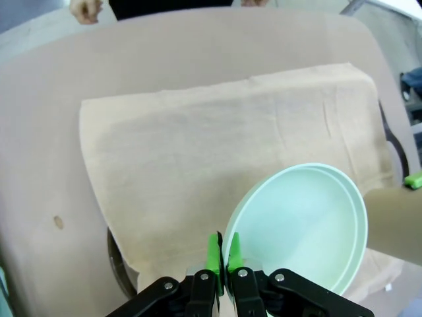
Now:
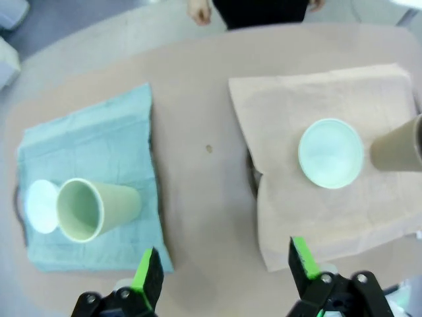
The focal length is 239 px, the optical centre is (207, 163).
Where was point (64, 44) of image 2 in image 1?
out of view
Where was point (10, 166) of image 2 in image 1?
out of view
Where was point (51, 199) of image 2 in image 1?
out of view
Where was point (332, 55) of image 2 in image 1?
[258, 53]
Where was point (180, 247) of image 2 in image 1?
out of view
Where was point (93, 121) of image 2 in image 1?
out of view
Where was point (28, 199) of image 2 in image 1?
out of view
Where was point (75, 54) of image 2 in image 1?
out of view
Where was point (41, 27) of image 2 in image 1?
out of view
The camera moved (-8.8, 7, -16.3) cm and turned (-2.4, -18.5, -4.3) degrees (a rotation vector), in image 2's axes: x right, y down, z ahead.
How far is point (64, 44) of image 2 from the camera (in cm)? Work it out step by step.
Match in image 1: out of view, so can't triangulate
Depth ≈ 135.9 cm
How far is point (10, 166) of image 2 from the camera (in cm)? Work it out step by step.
Match in image 1: out of view, so can't triangulate
Depth ≈ 42.8 cm
